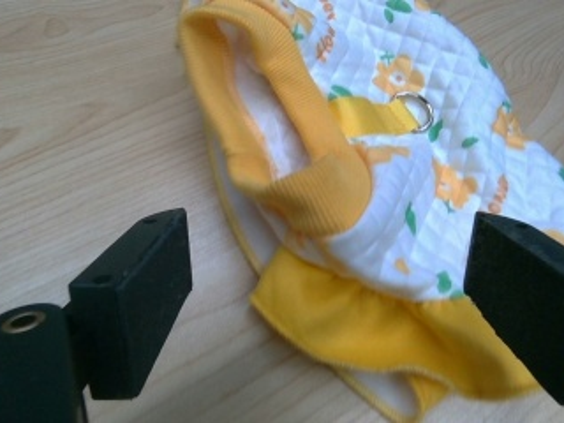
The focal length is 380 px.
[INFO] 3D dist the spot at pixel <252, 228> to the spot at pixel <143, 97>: 86mm
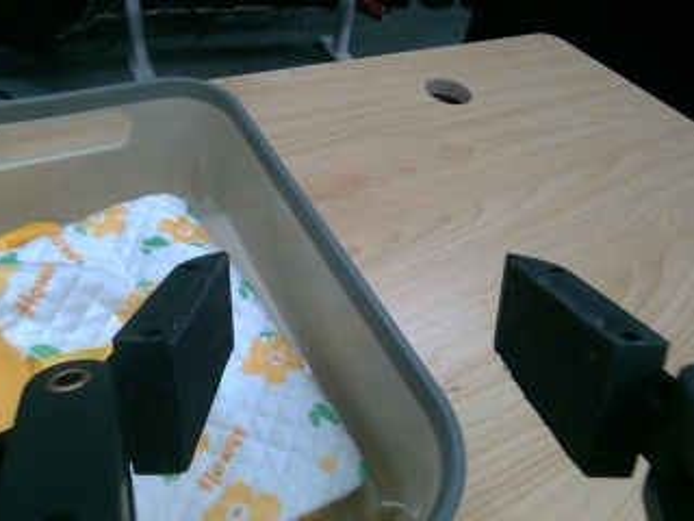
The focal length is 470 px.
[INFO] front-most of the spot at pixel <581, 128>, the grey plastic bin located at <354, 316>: the grey plastic bin located at <354, 316>
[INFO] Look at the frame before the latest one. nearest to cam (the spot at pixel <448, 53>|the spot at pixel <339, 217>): the spot at pixel <339, 217>
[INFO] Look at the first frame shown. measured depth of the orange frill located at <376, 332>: 137mm
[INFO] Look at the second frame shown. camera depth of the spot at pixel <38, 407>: 58mm
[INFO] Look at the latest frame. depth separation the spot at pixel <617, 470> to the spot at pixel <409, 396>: 104mm
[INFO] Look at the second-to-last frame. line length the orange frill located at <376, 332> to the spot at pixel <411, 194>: 54mm
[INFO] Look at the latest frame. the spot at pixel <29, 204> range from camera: 267mm
